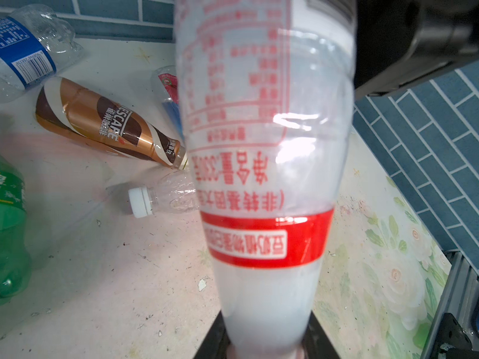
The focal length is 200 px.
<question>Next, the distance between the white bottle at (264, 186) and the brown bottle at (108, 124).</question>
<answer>Close to 260 mm.</answer>
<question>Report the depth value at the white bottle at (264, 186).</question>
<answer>Estimated at 48 mm.</answer>
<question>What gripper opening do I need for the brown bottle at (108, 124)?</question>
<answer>It measures about 56 mm.</answer>
